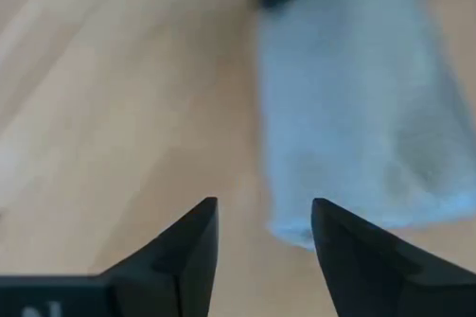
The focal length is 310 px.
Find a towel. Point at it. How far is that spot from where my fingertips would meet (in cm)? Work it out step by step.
Where the fingertips would meet: at (258, 215), depth ≈ 10.9 cm
Towel: at (373, 147), depth ≈ 18.3 cm
Forward = object depth - fingertip depth = 18.3 - 10.9 = 7.4 cm
Right of the fingertips ≈ 7.6 cm
Down from the fingertips ≈ -2.8 cm
Total distance = sqrt(forward^2 + right^2 + down^2) = sqrt(7.4^2 + 7.6^2 + (-2.8)^2) = 11.0 cm
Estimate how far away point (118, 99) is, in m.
0.19
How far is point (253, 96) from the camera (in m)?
0.20
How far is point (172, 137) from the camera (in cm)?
18.9
